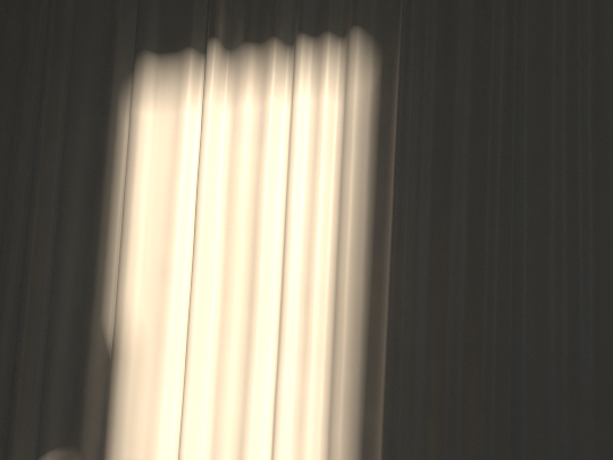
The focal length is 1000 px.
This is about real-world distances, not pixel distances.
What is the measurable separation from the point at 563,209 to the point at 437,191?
31.0 inches

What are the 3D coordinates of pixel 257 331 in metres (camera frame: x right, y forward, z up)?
(-0.32, 6.55, -0.66)

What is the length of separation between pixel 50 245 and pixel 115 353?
1.08m

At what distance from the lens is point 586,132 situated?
6.23 m

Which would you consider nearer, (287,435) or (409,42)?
(287,435)

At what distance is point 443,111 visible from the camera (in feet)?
21.6

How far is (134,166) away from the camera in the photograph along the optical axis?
719 cm

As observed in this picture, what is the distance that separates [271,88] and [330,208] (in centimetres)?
96

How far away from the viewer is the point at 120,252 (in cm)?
703

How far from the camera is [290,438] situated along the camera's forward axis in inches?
247

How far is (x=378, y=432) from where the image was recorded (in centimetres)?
610

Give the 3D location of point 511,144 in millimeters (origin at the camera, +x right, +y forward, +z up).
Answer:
(1251, 6310, 506)

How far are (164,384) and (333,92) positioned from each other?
2.26m

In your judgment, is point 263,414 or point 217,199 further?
point 217,199

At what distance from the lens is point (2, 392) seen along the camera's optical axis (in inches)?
280

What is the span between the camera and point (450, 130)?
21.3ft

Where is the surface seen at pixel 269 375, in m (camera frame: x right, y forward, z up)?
(-0.24, 6.52, -0.95)

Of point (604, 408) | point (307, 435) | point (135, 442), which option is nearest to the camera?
point (604, 408)

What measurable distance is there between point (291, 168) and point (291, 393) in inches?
59.2

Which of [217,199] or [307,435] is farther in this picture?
[217,199]

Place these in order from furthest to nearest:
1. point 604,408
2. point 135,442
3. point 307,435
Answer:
1. point 135,442
2. point 307,435
3. point 604,408

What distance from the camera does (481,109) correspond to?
6.47m

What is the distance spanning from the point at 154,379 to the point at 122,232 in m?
1.09
